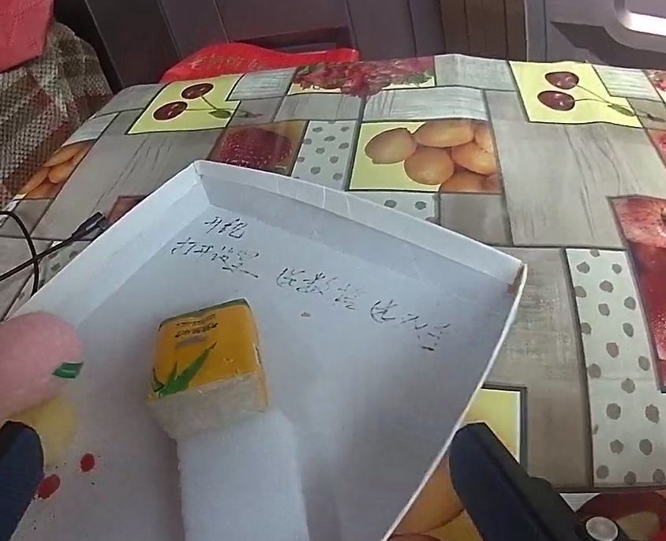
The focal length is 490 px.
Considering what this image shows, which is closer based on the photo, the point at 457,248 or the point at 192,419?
the point at 192,419

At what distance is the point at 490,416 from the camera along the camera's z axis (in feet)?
0.756

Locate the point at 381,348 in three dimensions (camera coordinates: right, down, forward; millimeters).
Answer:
(27, 43, 264)

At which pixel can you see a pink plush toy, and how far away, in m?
(16, 362), 0.207 m

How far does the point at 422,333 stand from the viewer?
0.876 ft

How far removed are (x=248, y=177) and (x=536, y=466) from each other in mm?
259

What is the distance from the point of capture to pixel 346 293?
0.965ft

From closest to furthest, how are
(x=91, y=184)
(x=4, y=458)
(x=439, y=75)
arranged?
(x=4, y=458) < (x=91, y=184) < (x=439, y=75)

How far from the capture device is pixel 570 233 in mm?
309

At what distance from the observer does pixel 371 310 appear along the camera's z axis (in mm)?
284

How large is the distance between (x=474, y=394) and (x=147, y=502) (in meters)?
0.165

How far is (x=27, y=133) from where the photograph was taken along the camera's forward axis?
20.26 inches

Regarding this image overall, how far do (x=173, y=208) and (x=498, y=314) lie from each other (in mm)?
240

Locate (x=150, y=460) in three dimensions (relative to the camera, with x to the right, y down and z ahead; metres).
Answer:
(-0.093, 0.101, 0.228)

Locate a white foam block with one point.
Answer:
[245, 516]

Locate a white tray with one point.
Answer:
(481, 366)

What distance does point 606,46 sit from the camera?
2.090ft

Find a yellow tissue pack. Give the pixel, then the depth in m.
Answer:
[209, 358], 0.222 m

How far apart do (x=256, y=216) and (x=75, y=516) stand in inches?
9.36

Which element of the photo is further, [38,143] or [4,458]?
[38,143]

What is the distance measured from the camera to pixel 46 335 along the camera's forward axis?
0.728ft
